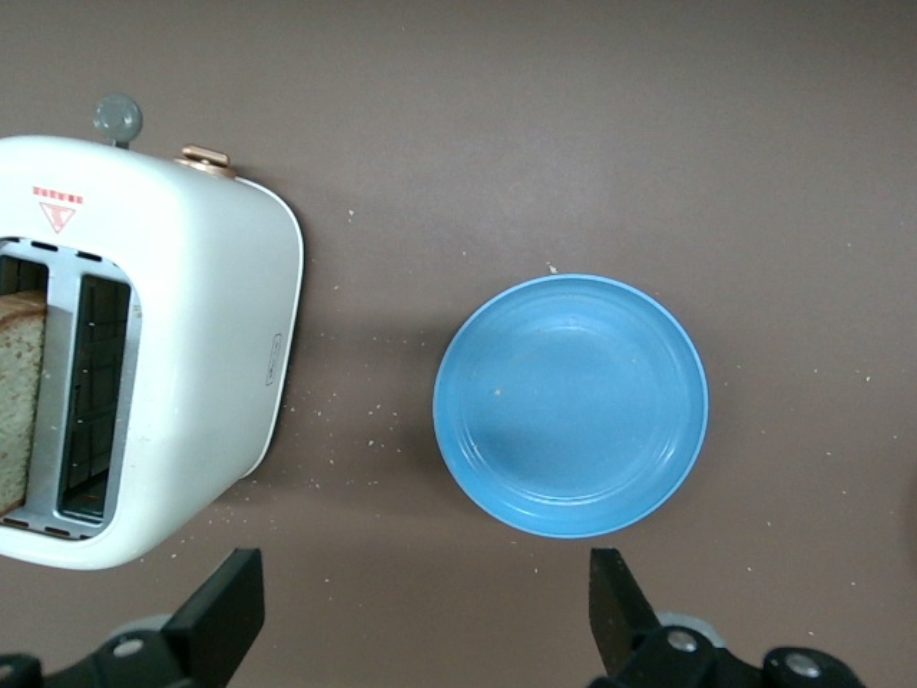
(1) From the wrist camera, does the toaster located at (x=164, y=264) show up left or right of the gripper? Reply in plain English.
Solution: With respect to the fingers, the toaster located at (x=164, y=264) is located on the left.
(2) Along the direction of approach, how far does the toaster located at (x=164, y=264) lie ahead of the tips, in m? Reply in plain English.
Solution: Measured along the approach axis, the fingertips are short of the toaster located at (x=164, y=264) by 0.109 m.
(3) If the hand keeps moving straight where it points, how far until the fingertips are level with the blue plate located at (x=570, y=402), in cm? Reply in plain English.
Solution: The remaining forward travel before the fingers are even with the blue plate located at (x=570, y=402) is 26.0 cm.
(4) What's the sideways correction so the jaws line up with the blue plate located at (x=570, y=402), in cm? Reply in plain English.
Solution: The side-to-side move that centers the gripper on the blue plate located at (x=570, y=402) is 9.2 cm to the right.
